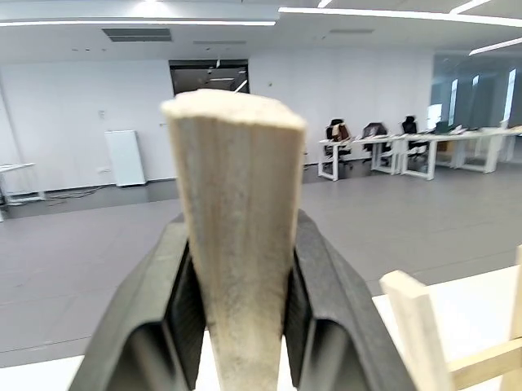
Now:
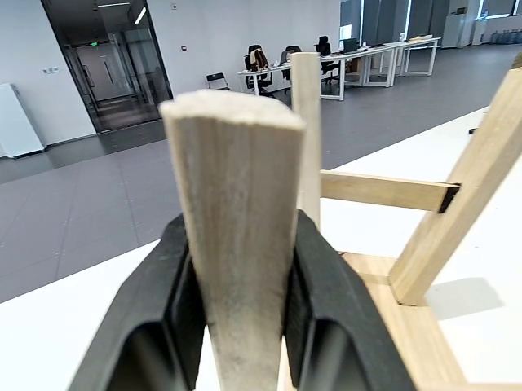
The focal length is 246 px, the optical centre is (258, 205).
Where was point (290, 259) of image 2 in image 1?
on the gripper
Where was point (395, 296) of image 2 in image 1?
out of view
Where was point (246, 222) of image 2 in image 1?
moved
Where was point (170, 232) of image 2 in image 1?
on the gripper
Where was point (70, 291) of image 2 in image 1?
hidden
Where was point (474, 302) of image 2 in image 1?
out of view
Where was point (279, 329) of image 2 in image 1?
on the gripper
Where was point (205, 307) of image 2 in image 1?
on the gripper
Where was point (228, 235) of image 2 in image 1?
moved
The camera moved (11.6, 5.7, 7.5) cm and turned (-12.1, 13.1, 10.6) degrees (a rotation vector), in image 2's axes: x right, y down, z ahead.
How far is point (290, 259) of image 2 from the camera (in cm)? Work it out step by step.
Match in image 1: it moves with the camera, so can't triangulate
Depth by eye: about 6.0 cm
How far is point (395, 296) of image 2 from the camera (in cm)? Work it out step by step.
Match in image 1: out of view, so can't triangulate
Depth by eye: about 25.9 cm
